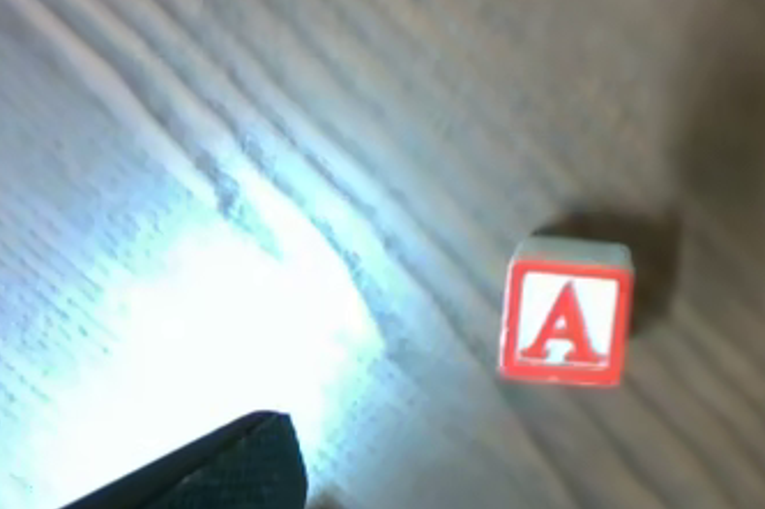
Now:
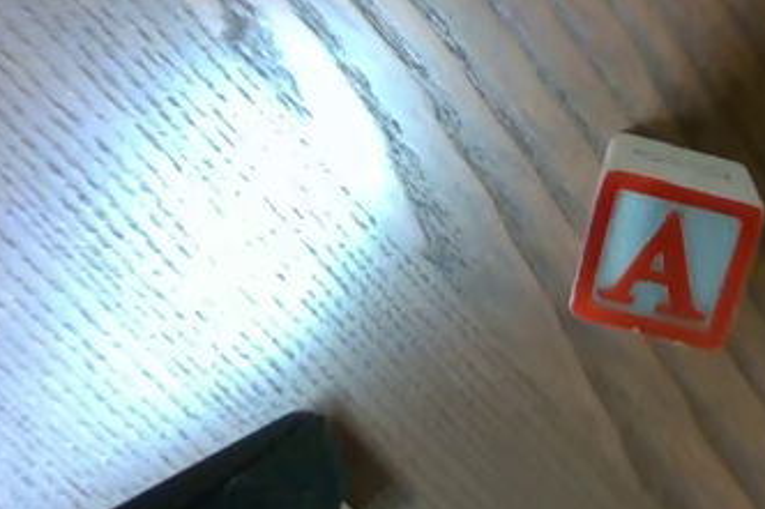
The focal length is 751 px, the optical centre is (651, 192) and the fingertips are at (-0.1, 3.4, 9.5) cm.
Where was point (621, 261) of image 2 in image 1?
[534, 326]
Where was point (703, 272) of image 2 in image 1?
[596, 325]
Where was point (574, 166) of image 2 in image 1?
[495, 267]
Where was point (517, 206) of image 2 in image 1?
[456, 305]
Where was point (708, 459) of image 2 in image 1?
[639, 492]
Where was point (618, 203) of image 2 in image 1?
[526, 283]
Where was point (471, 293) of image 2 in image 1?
[428, 382]
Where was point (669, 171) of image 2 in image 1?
[563, 255]
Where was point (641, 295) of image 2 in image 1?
[553, 350]
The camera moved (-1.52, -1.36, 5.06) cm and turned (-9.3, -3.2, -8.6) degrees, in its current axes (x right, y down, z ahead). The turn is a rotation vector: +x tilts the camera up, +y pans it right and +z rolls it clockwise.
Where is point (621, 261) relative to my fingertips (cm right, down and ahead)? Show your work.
Same point in image 1: (534, 326)
Lens distortion: small
Corrected for the turn = (534, 326) rotated by (9.3, 3.2, 8.6) degrees = (569, 187)
Parallax in y = 187 − 261 = -74 px
Pixels from centre = 187 − 192 = -5 px
Depth = (focal length × move down − pixels from centre × move ahead) / parallax = (751 × (-1.36) − (-5) × 5.06) / (-74) = (-1021.36 − (-25.3)) / (-74) = -996.06 / (-74) = 13.5 cm
Right of the camera = (x − centre x) × depth / focal length = (621 − 651) × 13.5 / 751 = -0.5 cm
Down from the camera = (y − centre y) × depth / focal length = (261 − 192) × 13.5 / 751 = 1.2 cm
From the fingertips = (right, down, depth) − fingertips = (-0.5, 1.2, 13.5) − (-0.1, 3.4, 9.5) = (-0.4, -2.2, 4.0) cm
Between the fingers? no
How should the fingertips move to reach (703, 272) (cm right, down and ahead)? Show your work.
Same point in image 1: (596, 325)
Lens distortion: small
Corrected for the turn = (596, 325) rotated by (9.3, 3.2, 8.6) degrees = (629, 196)
Parallax in y = 196 − 272 = -76 px
Pixels from centre = 196 − 192 = 4 px
Depth = (focal length × move down − pixels from centre × move ahead) / parallax = (751 × (-1.36) − 4 × 5.06) / (-76) = (-1021.36 − 20.24) / (-76) = -1041.6 / (-76) = 13.7 cm
Right of the camera = (x − centre x) × depth / focal length = (703 − 651) × 13.7 / 751 = 0.9 cm
Down from the camera = (y − centre y) × depth / focal length = (272 − 192) × 13.7 / 751 = 1.5 cm
From the fingertips = (right, down, depth) − fingertips = (0.9, 1.5, 13.7) − (-0.1, 3.4, 9.5) = (1.0, -1.9, 4.2) cm
Between the fingers? no
